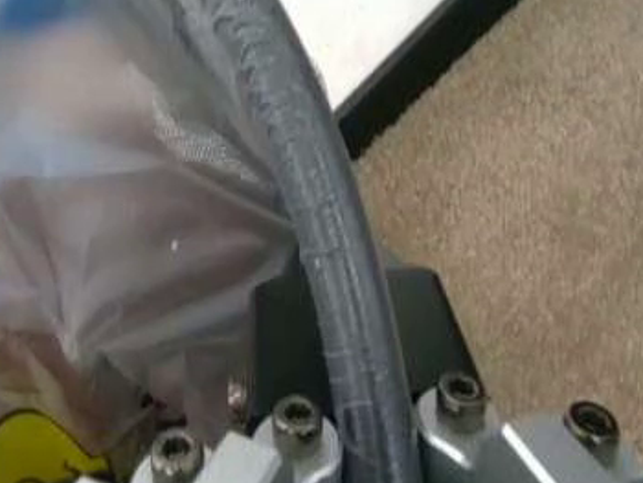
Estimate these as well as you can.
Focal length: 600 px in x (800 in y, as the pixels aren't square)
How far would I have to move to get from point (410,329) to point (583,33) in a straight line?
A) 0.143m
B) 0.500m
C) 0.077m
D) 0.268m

B

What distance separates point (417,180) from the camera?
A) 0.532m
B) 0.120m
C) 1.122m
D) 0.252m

A

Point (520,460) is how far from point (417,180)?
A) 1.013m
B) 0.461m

B

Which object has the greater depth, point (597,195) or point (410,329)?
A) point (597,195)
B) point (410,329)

A

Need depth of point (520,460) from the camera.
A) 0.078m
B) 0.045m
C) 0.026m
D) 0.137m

A

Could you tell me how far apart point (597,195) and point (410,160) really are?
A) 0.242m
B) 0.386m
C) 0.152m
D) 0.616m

C

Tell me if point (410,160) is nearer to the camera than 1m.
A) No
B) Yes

B

